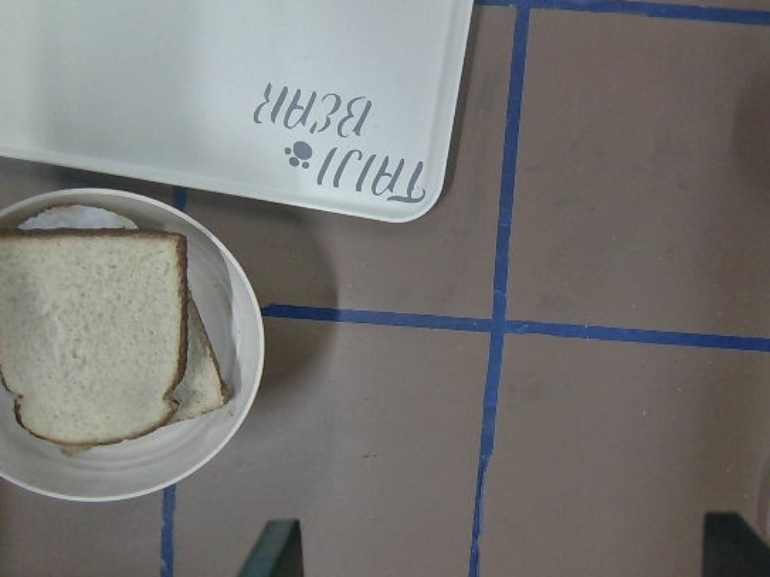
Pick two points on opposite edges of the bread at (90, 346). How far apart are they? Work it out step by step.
Physical size ≈ 14.5 cm
Endpoints: (90, 230), (90, 444)
Size in pixels = 444 − 230 = 214 px
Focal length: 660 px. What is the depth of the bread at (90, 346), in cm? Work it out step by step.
Distance = focal length × physical size ÷ size in pixels = 660 × 14.5 ÷ 214 = 44.7 cm
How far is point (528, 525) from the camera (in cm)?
51.9
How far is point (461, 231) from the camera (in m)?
0.494
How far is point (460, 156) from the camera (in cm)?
48.8
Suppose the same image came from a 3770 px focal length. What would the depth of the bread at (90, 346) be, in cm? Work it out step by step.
Distance = focal length × physical size ÷ size in pixels = 3770 × 14.5 ÷ 214 = 255.4 cm
